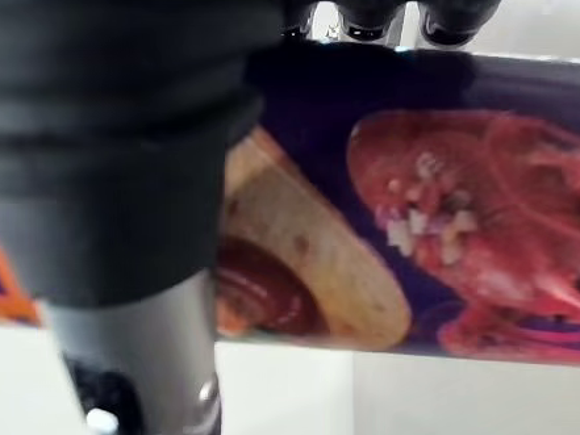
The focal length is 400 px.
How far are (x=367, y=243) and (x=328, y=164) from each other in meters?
0.02

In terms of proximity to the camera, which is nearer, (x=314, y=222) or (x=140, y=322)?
(x=140, y=322)

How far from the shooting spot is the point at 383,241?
0.08 meters

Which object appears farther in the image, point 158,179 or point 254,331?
point 254,331

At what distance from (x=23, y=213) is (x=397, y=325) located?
7.0 cm

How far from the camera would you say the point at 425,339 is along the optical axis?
87 millimetres

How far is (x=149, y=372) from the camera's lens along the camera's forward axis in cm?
6.2

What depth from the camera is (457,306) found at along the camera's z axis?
82mm

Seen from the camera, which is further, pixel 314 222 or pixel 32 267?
pixel 314 222

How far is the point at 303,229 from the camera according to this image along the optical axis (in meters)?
0.08

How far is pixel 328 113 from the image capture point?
0.08 m

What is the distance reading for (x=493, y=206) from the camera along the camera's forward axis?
7.7 centimetres

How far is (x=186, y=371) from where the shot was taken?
0.217ft

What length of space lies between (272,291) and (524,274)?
0.05 meters

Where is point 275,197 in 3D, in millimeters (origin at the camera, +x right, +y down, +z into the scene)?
(-3, -4, 82)

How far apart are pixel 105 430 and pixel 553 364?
9.1cm

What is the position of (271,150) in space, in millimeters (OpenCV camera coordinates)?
(-4, -14, 81)

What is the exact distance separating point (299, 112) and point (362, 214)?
0.03 m

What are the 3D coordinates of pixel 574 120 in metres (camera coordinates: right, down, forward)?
(0.057, -0.020, 0.078)

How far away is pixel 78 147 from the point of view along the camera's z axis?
0.04 m

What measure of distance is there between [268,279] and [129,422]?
3.5cm
